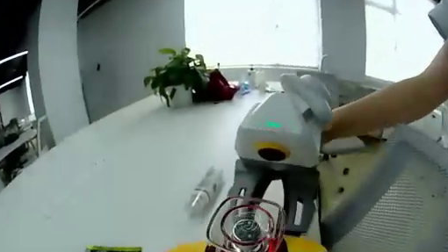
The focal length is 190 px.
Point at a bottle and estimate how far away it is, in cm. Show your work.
Position in the image: (205, 193)
Edge pixels: (196, 186), (214, 198)
Size in pixels = √((214 - 196)² + (198 - 186)²) = 22 px
Real size ≈ 4.0 cm
Depth = focal length × real size / size in pixels = 190 × 4.0 / 22 = 34.5 cm
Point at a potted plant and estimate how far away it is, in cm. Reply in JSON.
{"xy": [174, 81], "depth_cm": 88.6}
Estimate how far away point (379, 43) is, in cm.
160.9
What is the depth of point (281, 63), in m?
2.164
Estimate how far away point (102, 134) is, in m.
0.712
